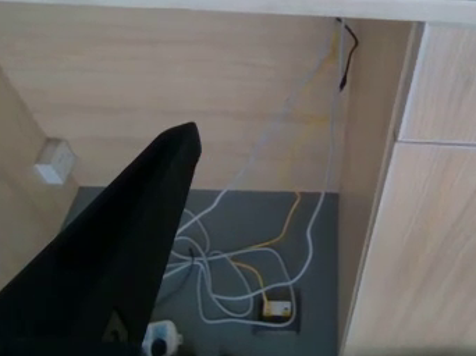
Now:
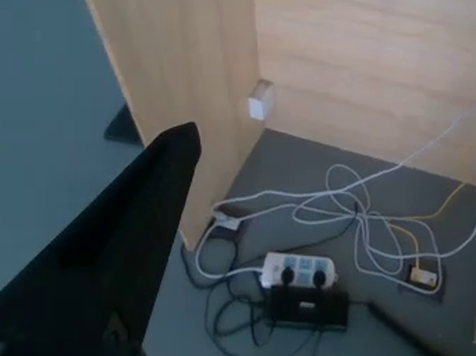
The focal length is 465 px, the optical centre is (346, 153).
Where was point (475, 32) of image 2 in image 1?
[251, 46]
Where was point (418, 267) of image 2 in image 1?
[268, 300]
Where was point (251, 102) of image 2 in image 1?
[39, 168]
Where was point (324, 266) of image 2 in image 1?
[163, 331]
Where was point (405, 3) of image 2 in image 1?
[165, 30]
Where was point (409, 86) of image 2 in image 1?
[211, 113]
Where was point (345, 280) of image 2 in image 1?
[192, 338]
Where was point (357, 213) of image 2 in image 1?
[194, 258]
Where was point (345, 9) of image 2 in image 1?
[102, 47]
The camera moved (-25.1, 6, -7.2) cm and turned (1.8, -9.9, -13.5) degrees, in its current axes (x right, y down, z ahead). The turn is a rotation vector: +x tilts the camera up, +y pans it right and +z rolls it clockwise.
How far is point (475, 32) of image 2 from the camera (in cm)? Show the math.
Same point in image 1: (251, 46)
Lens distortion: small
Corrected for the turn = (251, 46) rotated by (-1.8, 9.9, 13.5) degrees = (357, 53)
Shift in x = 357 - 475 = -118 px
Pixels from centre = 357 - 346 = 11 px
Depth = (focal length · move right - pixels from centre · move ahead) / shift = (465 · (-25.1) - 11 · (-7.2)) / (-118) = (-11671.5 - (-79.2)) / (-118) = -11592.3 / (-118) = 98.2 cm
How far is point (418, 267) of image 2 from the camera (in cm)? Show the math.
Same point in image 1: (268, 300)
Lens distortion: small
Corrected for the turn = (268, 300) rotated by (-1.8, 9.9, 13.5) degrees = (315, 300)
Shift in x = 315 - 418 = -103 px
Pixels from centre = 315 - 346 = -31 px
Depth = (focal length · move right - pixels from centre · move ahead) / shift = (465 · (-25.1) - (-31) · (-7.2)) / (-103) = (-11671.5 - 223.2) / (-103) = -11894.7 / (-103) = 115.5 cm
